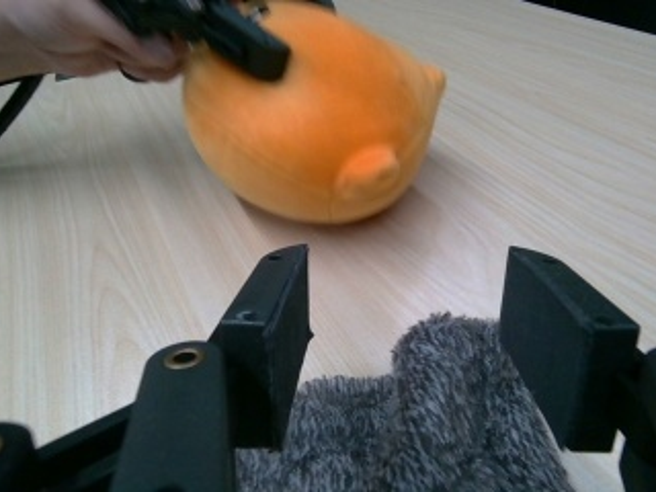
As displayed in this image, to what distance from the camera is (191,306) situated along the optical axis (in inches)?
9.41

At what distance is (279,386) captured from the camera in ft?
0.25

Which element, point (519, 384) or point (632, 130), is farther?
point (632, 130)

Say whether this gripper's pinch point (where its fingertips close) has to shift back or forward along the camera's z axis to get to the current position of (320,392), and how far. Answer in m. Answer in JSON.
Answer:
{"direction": "forward", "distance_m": 0.059}

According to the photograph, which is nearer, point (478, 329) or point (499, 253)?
point (478, 329)

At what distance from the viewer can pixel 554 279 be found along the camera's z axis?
0.272ft

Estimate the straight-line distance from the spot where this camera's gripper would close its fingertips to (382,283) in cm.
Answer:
12.2

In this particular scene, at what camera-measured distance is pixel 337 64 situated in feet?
0.71

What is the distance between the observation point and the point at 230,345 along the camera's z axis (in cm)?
7.2

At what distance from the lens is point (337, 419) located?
0.529 ft

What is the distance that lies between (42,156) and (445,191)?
13.08 inches

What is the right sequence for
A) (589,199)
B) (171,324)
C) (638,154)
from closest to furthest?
(171,324) < (589,199) < (638,154)

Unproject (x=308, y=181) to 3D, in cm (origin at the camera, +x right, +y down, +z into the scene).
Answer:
(-0.9, -3.2, 21.9)

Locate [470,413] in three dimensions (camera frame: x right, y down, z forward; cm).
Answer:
(4.7, 5.5, 14.3)

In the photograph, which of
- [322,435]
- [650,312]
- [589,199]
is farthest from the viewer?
[589,199]

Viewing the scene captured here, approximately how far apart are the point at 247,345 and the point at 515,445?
0.377ft

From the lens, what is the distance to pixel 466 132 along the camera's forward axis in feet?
1.08

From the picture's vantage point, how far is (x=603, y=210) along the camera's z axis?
0.25m

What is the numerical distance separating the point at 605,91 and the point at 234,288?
33.5 cm

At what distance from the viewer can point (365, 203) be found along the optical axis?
0.23m

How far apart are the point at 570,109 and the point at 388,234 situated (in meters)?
0.20

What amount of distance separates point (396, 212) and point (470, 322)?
12.1 cm

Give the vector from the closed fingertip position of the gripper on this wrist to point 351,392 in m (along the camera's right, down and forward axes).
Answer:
(-0.008, 0.051, 0.062)

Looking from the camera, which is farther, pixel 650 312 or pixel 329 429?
pixel 650 312

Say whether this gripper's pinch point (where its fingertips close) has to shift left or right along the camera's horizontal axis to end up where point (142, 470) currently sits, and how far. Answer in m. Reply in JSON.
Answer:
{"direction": "left", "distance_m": 0.037}

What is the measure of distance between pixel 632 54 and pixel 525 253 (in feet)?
1.40

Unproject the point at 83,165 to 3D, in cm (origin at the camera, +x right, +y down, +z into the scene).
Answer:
(-19.4, -6.4, 36.9)
